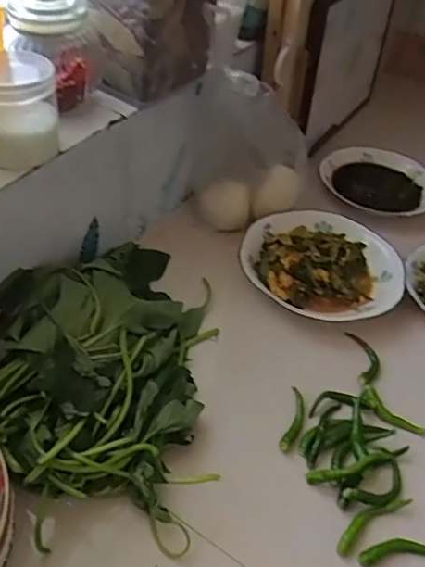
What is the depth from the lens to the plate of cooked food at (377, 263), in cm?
74.0
